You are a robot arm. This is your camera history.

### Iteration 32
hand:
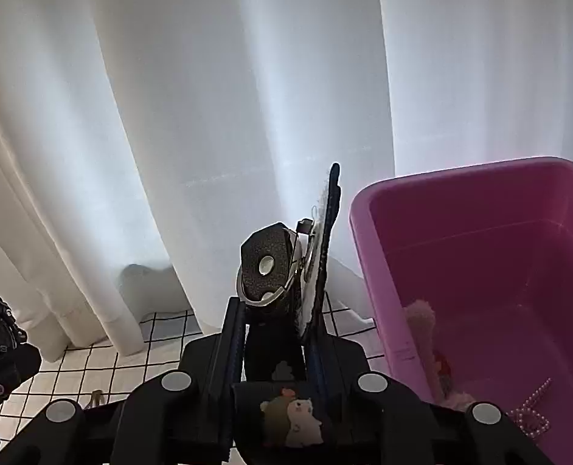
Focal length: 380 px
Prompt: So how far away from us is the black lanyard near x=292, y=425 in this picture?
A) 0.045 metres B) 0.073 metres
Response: B

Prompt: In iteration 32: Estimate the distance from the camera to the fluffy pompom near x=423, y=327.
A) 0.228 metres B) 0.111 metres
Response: A


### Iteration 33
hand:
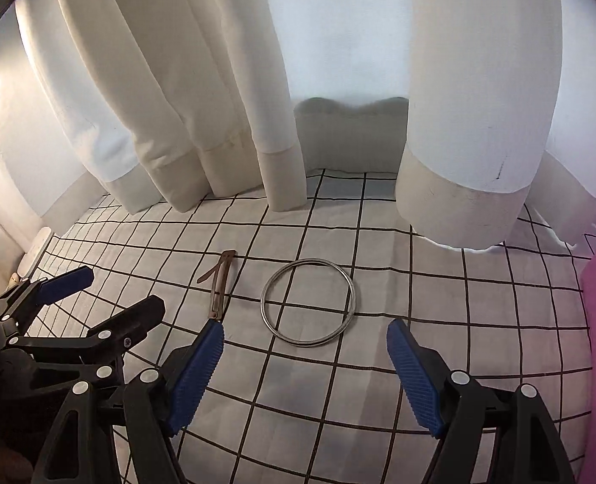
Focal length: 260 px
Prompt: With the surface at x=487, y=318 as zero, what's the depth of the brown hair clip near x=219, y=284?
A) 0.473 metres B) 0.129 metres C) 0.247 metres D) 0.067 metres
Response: D

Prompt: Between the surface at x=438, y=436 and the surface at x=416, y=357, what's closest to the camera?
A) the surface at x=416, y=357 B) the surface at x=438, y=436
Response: B


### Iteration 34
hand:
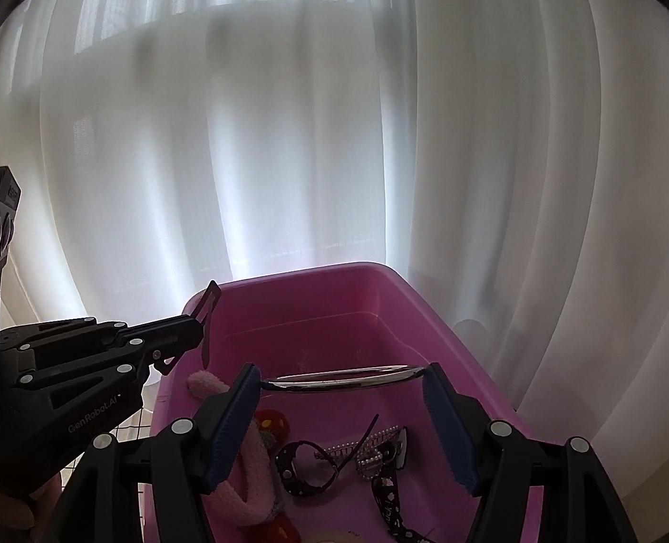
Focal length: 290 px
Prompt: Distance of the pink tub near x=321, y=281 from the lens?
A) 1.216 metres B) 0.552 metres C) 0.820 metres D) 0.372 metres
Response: D

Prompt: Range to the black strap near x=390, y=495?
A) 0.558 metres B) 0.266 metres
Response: B

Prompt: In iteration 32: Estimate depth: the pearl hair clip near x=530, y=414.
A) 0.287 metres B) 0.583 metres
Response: A

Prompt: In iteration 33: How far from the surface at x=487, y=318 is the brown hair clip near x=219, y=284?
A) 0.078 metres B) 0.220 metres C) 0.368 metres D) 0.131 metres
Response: B

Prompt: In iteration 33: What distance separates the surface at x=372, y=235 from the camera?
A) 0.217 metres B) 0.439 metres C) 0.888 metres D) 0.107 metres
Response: A

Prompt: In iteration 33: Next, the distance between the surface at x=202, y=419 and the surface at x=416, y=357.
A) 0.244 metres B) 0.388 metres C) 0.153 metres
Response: C

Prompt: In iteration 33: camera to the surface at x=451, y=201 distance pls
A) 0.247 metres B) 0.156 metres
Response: B

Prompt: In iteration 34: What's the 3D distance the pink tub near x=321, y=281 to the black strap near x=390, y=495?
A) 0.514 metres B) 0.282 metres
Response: B

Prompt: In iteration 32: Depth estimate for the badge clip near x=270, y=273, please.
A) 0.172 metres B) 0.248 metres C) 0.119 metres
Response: C

